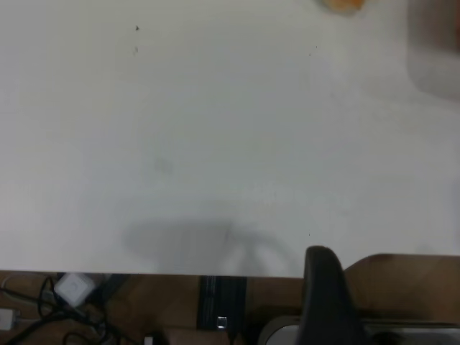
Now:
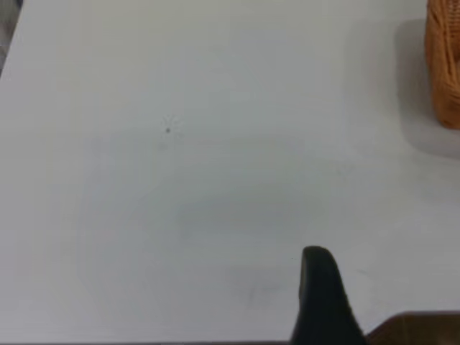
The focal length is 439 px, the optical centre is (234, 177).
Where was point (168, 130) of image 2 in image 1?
[140, 28]
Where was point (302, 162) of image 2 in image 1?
[295, 84]
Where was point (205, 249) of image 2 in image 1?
[181, 179]
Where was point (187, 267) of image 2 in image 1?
[160, 198]
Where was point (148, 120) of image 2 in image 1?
[115, 12]
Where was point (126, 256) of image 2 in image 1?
[93, 182]
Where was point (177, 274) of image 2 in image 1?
[150, 206]
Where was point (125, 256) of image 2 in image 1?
[92, 183]
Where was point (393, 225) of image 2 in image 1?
[384, 165]
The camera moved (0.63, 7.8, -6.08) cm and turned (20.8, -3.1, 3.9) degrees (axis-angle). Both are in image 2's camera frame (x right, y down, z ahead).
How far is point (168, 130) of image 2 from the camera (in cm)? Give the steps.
In image 1: (140, 28)
Lens distortion: small
Corrected for the turn = (140, 28) rotated by (-20.8, 3.1, -3.9) degrees = (165, 199)
Disparity in y = 199 - 130 = 69 px
Pixels from centre = 199 - 177 = 22 px
Depth = (focal length * move down - pixels from centre * move ahead) / disparity = (439 * 7.8 - 22 * (-6.08)) / 69 = (3424.2 - (-133.76)) / 69 = 3557.96 / 69 = 51.6 cm
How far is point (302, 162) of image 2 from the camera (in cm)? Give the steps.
In image 1: (295, 84)
Lens distortion: small
Corrected for the turn = (295, 84) rotated by (-20.8, 3.1, -3.9) degrees = (318, 240)
Disparity in y = 240 - 162 = 78 px
Pixels from centre = 240 - 177 = 63 px
Depth = (focal length * move down - pixels from centre * move ahead) / disparity = (439 * 7.8 - 63 * (-6.08)) / 78 = (3424.2 - (-383.04)) / 78 = 3807.24 / 78 = 48.8 cm
